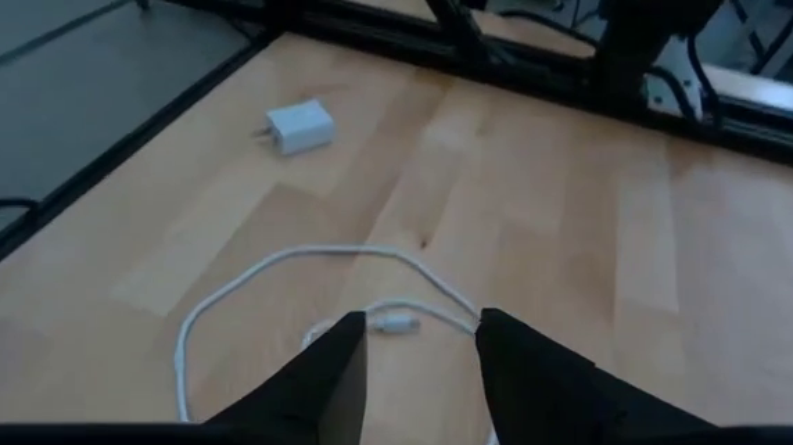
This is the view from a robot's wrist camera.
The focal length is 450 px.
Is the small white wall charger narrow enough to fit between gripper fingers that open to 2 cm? no
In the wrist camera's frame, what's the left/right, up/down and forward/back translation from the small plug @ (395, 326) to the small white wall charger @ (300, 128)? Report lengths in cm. 7.2 cm to the left; 14.1 cm up; 8.6 cm forward
